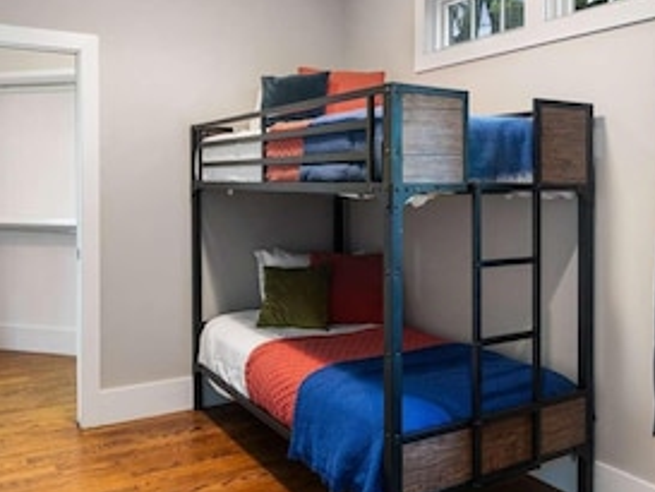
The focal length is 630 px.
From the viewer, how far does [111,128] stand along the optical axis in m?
3.41

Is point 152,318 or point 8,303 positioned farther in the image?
point 8,303

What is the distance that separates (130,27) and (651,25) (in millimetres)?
2591

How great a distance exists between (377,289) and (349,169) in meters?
1.37

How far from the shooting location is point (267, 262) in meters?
3.66

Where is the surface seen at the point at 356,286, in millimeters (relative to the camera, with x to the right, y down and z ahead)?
(161, 215, 3613)

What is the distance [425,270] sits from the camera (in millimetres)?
3474

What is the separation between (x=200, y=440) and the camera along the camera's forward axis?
11.0 ft

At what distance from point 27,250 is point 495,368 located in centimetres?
381

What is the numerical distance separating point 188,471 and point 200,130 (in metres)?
1.76

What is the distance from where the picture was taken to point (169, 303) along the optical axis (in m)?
3.68

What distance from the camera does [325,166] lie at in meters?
2.46

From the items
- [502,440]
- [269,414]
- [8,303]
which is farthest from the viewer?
[8,303]

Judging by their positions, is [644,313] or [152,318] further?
[152,318]

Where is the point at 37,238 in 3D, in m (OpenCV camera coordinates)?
(-2.27, -0.08, 4.93)

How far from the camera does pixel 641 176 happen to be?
2.40 m

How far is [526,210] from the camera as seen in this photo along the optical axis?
282 cm

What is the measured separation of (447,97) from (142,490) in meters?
2.08

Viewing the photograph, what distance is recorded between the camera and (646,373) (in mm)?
2480

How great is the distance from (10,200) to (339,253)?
279 centimetres

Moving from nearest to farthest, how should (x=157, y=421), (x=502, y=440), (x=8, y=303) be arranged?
1. (x=502, y=440)
2. (x=157, y=421)
3. (x=8, y=303)

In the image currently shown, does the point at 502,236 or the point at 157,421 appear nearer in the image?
the point at 502,236

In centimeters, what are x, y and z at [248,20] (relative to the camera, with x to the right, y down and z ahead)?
(-49, -140, 377)
